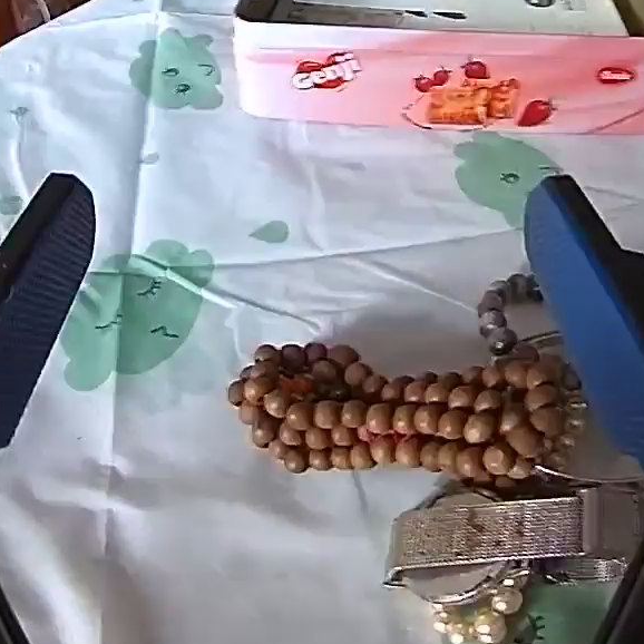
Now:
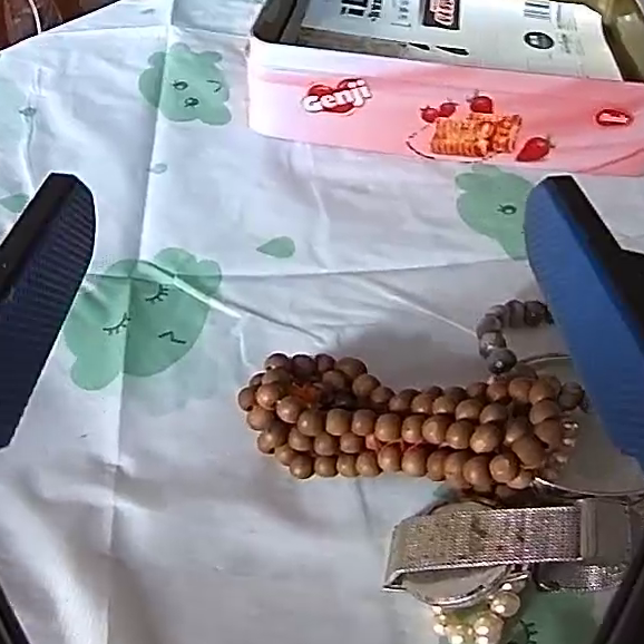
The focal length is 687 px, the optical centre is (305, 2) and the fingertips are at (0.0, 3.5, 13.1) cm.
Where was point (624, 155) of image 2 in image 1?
[630, 113]
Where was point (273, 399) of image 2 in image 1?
[261, 393]
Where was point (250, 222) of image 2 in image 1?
[243, 207]
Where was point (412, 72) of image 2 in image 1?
[405, 42]
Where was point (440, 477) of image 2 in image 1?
[436, 469]
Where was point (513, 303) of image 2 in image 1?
[515, 278]
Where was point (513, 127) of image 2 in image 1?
[511, 92]
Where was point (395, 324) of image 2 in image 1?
[393, 305]
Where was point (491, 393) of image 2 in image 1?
[487, 379]
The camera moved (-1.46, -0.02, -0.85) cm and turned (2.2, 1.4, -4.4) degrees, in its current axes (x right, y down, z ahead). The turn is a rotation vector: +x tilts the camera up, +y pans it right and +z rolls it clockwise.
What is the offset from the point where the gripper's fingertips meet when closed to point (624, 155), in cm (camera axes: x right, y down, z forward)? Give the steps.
Match in image 1: (630, 113)
Lens distortion: too large to triangulate
Estimated depth ≈ 28.0 cm
Right of the camera ≈ 14.3 cm
Down from the camera ≈ 6.9 cm
Offset = (right, down, depth) − fingertips = (14.3, 6.9, 28.0) − (0.0, 3.5, 13.1) = (14.3, 3.4, 14.9) cm
Between the fingers? no
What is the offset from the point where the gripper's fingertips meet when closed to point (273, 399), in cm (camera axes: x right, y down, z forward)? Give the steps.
Match in image 1: (261, 393)
Lens distortion: too large to triangulate
Estimated depth ≈ 15.9 cm
Right of the camera ≈ -0.9 cm
Down from the camera ≈ 10.5 cm
Offset = (right, down, depth) − fingertips = (-0.9, 10.5, 15.9) − (0.0, 3.5, 13.1) = (-0.9, 7.0, 2.8) cm
Between the fingers? no
